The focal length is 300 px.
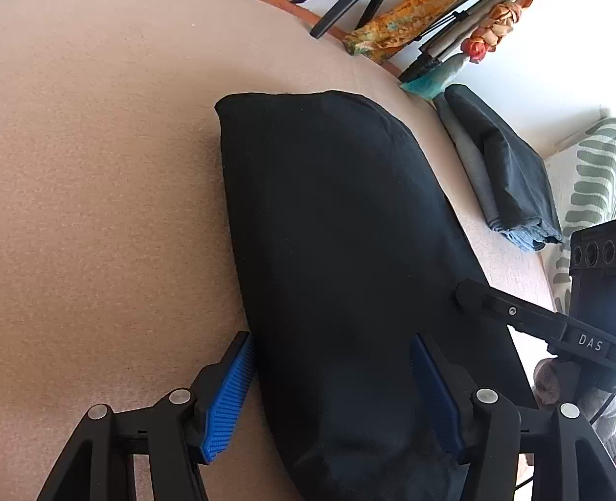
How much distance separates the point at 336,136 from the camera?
6.16 inches

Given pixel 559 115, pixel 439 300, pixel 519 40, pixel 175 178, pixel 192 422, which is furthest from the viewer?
pixel 559 115

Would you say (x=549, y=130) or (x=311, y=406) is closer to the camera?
(x=311, y=406)

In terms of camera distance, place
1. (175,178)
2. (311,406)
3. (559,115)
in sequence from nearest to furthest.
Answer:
(311,406) < (175,178) < (559,115)

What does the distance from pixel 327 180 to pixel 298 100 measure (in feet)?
0.169

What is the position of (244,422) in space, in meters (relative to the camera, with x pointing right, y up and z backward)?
(-0.027, -0.068, -0.105)

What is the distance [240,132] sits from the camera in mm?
132

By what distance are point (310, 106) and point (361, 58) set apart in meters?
0.272

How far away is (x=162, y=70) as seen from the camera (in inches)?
5.97

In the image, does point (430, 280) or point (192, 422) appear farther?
point (430, 280)

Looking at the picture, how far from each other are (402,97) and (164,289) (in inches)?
15.35

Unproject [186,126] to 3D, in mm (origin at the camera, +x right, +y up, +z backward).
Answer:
(-68, 68, -147)

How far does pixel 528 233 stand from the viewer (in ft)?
1.307

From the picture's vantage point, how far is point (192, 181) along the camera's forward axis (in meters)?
0.137

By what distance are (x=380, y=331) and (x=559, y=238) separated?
46.9cm

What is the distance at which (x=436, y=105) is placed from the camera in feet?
1.448

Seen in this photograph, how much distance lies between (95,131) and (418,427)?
210 mm

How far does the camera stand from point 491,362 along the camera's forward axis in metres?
0.156

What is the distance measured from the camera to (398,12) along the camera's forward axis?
32.6 cm

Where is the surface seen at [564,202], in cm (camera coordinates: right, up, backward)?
(64.8, 13.1, -55.2)

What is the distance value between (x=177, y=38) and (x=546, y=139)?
0.862 m

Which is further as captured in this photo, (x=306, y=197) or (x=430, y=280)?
(x=430, y=280)

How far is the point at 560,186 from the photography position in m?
0.553
